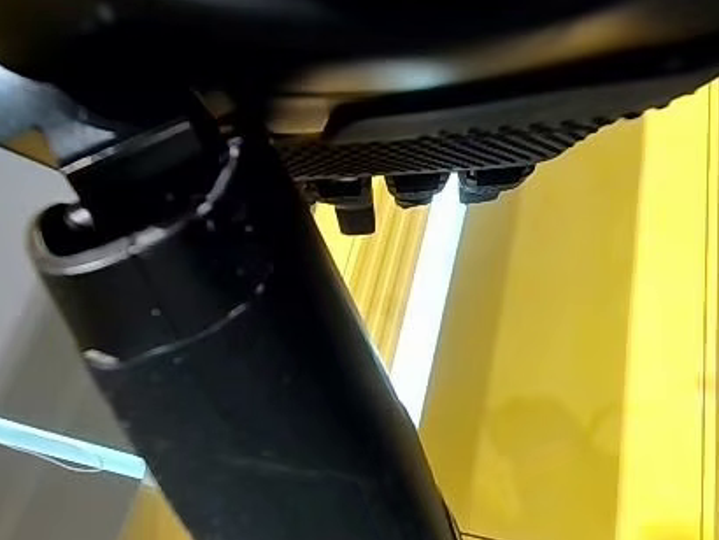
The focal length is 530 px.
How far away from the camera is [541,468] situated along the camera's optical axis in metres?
0.569

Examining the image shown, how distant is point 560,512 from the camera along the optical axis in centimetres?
52.9

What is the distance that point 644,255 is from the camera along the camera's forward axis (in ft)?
1.937

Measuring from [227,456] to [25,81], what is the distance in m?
0.048

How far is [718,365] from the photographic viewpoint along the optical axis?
0.491 m

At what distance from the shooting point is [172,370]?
0.198ft

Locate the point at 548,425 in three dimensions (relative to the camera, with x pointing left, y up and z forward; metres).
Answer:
(-0.212, -0.175, 0.585)

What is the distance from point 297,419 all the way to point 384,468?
0.71 inches

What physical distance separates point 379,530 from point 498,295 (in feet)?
2.259

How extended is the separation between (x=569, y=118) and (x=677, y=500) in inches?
20.18

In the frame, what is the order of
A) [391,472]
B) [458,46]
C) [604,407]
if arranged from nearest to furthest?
1. [458,46]
2. [391,472]
3. [604,407]

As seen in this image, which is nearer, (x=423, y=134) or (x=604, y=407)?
(x=423, y=134)

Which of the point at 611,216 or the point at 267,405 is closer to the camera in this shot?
the point at 267,405

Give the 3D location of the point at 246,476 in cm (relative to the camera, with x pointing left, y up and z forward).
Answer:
(1.5, -2.7, 6.8)

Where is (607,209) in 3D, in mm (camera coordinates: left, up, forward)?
(-304, 73, 656)

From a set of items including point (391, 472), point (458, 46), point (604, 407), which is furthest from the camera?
point (604, 407)

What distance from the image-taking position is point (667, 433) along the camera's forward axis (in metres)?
0.487

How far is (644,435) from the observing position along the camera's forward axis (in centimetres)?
50.2

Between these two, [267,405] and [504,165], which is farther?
[504,165]

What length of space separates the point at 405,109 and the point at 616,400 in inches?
22.20

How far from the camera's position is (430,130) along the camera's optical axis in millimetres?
71

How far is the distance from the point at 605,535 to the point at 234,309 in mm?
552

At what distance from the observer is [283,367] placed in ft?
0.212
